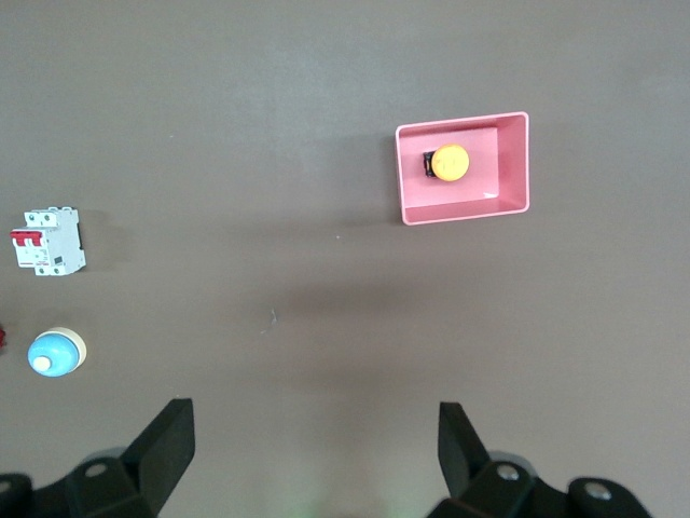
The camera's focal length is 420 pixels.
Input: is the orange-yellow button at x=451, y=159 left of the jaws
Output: nope
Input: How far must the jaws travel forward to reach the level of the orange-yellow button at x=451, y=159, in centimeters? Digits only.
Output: 28.9
